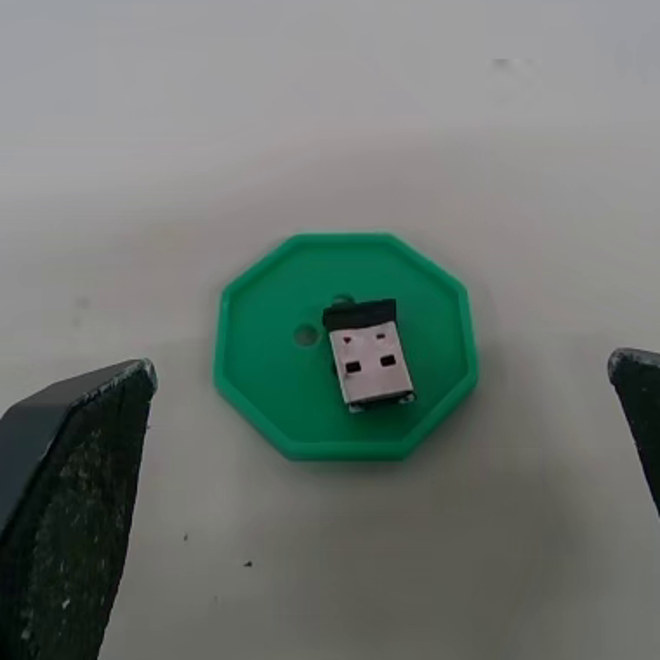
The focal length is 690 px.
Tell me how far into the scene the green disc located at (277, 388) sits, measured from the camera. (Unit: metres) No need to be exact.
About 0.12 metres
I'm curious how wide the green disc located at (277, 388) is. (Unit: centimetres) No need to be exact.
About 5 centimetres
